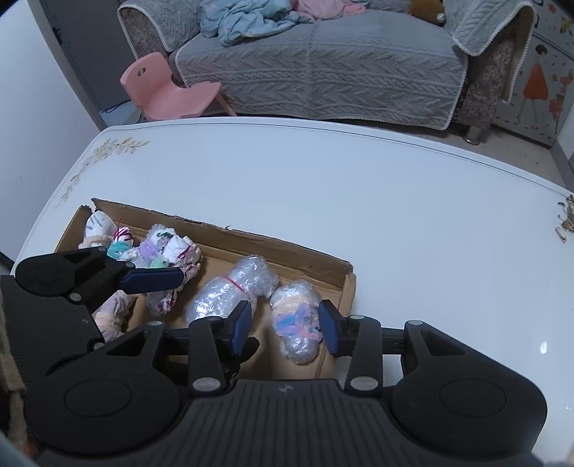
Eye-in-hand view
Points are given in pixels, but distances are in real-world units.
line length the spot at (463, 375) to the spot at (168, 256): 8 inches
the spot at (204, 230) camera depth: 8 inches
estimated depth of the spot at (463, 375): 2 inches
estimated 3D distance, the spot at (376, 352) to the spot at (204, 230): 7 inches
